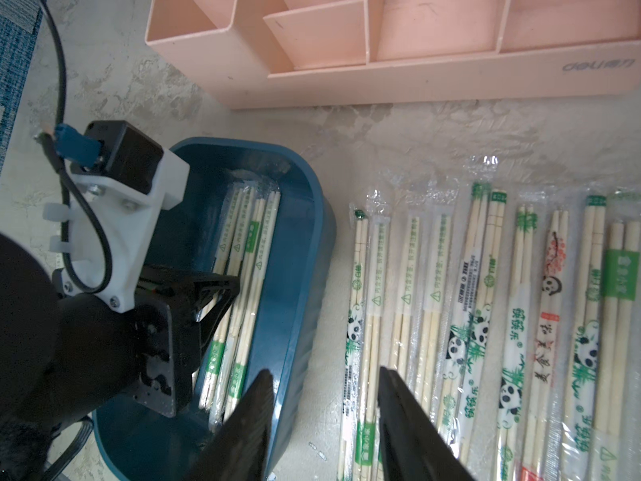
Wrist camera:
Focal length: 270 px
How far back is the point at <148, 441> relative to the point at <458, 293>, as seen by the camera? 4.1 centimeters
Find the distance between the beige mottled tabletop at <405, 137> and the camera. 22.1 centimeters
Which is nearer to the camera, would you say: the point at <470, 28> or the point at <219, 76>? The point at <470, 28>
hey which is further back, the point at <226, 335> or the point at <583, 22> The point at <226, 335>
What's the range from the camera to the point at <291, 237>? 24.8 centimeters
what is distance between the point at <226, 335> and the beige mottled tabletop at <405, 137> 23.0 centimeters
